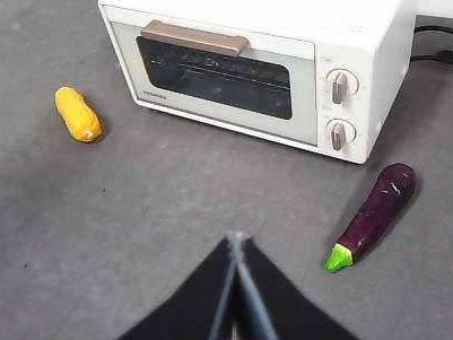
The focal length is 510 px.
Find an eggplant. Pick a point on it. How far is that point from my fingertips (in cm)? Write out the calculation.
Where the fingertips would meet: at (240, 249), depth ≈ 13.4 cm
Eggplant: at (393, 189), depth ≈ 59.4 cm
Ahead = object depth - fingertip depth = 59.4 - 13.4 = 46.0 cm
Right of the fingertips ≈ 17.8 cm
Down from the fingertips ≈ 1.9 cm
Total distance = √(ahead² + right² + down²) = √(46.0² + 17.8² + 1.9²) = 49.4 cm
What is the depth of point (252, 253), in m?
0.117
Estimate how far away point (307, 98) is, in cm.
60.5
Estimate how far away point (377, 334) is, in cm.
52.2
